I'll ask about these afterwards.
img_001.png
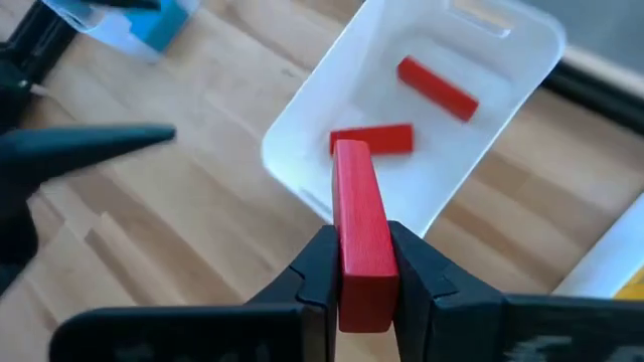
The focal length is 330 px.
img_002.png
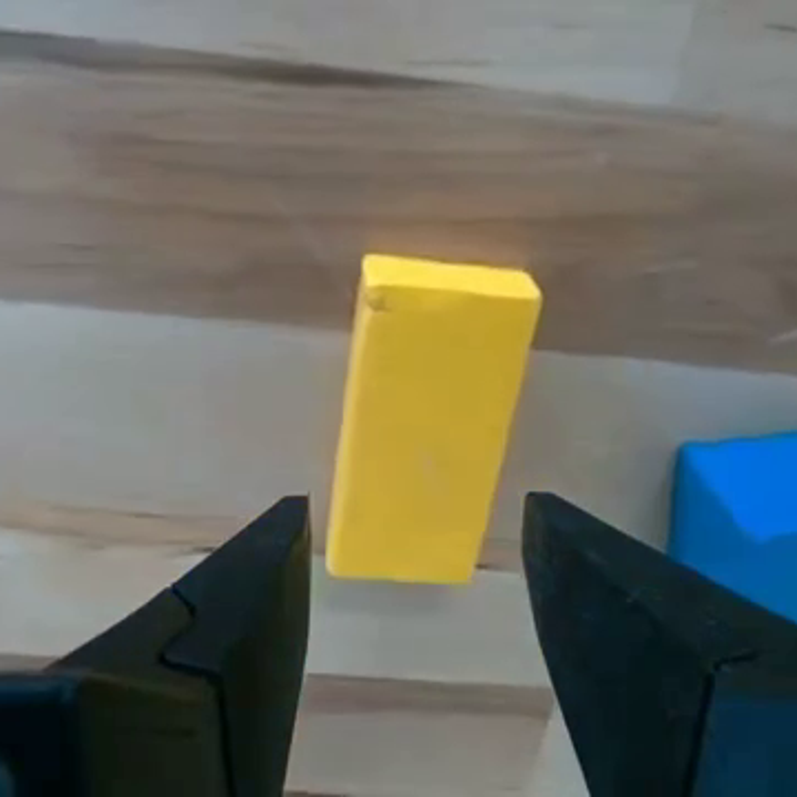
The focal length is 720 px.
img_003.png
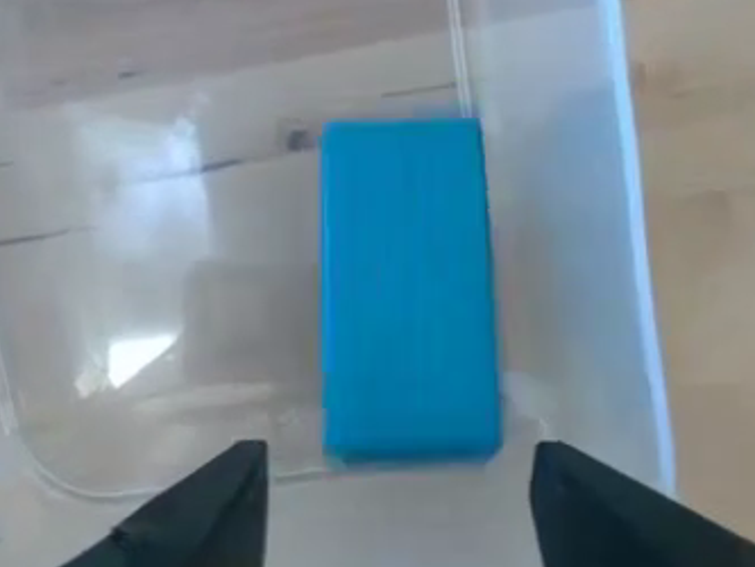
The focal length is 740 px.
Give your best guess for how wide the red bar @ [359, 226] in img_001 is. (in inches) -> Something like 0.6 inches.
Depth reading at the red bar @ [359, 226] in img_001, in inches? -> Estimated at 3.7 inches.
